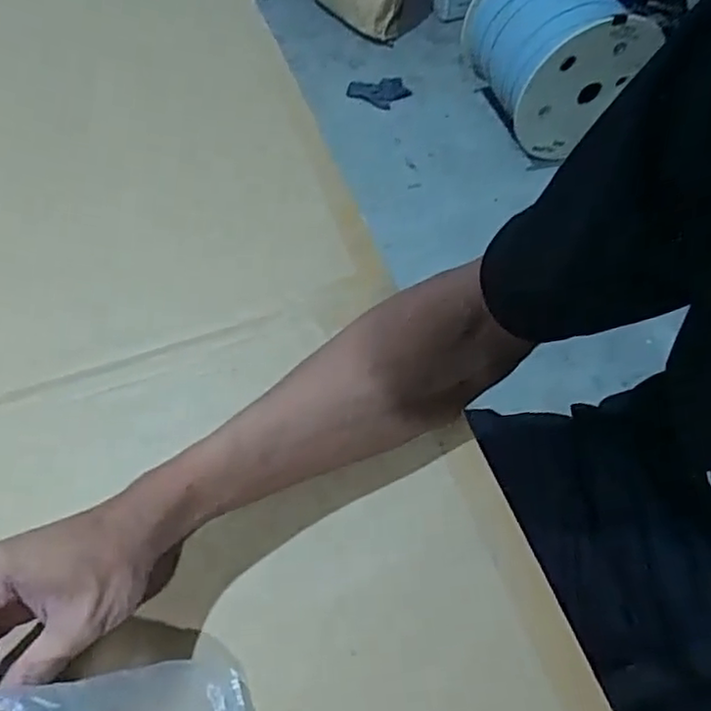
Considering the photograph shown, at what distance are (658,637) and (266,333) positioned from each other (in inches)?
13.16

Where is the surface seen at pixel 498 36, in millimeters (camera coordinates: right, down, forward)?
(314, -704, 1510)

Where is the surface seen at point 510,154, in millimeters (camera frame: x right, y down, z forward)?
(365, -478, 1623)

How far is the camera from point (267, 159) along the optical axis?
0.634 meters

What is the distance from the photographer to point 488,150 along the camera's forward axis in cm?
165.1

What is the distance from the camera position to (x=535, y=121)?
5.001 feet

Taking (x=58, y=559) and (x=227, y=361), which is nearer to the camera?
(x=58, y=559)

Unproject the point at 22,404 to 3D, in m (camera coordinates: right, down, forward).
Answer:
(-0.244, 0.036, 0.482)

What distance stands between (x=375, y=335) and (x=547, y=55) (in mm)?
1219

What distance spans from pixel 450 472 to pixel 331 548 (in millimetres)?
92

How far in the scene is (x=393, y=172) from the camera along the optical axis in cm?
162.7

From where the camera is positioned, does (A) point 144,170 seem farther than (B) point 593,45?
No

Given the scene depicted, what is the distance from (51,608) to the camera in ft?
1.081

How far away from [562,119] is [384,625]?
1.405 m

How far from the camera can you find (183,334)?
52.0 cm

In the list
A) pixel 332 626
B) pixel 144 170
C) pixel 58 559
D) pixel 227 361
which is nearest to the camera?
pixel 58 559

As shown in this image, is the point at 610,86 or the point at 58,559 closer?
the point at 58,559

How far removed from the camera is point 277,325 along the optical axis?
20.41 inches

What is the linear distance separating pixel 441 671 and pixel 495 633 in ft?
0.125

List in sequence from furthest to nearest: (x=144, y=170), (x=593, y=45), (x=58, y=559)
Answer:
(x=593, y=45) → (x=144, y=170) → (x=58, y=559)

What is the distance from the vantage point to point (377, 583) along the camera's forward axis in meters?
0.406

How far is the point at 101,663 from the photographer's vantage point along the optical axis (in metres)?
0.376
